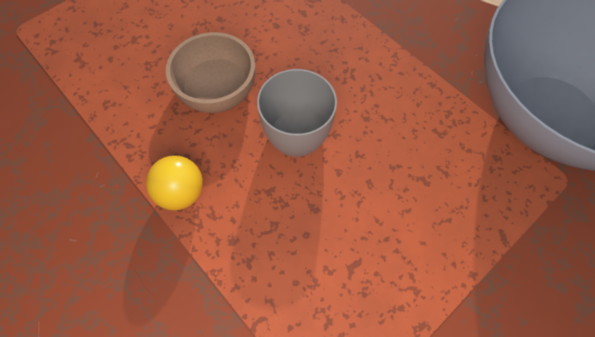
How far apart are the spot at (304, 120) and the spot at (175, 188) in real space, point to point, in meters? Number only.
0.174
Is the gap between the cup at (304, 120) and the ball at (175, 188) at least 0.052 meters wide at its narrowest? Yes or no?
Yes.
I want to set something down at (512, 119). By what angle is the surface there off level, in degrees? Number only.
70
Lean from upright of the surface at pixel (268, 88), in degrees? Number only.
1
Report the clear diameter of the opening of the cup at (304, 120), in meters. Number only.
0.079
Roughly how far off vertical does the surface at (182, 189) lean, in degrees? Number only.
40
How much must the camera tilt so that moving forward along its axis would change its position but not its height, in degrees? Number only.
64
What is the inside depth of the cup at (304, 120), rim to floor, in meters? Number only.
0.066
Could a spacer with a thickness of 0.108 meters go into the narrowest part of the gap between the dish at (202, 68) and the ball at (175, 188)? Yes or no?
No.
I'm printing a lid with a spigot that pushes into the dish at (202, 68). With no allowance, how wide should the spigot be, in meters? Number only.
0.094
